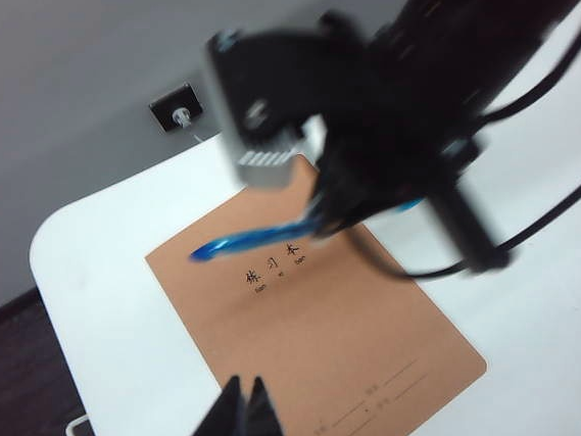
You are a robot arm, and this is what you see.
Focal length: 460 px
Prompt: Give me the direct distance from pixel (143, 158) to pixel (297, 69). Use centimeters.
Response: 85.0

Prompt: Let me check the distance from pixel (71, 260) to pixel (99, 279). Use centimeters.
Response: 3.7

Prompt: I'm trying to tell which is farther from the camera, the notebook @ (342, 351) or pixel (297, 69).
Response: notebook @ (342, 351)

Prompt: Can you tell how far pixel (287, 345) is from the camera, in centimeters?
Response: 38.5

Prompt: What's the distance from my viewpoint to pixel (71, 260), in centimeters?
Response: 45.0

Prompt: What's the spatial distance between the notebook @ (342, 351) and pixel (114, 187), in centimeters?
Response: 28.1

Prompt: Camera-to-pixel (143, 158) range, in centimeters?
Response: 97.1

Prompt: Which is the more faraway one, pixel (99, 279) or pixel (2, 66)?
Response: pixel (2, 66)

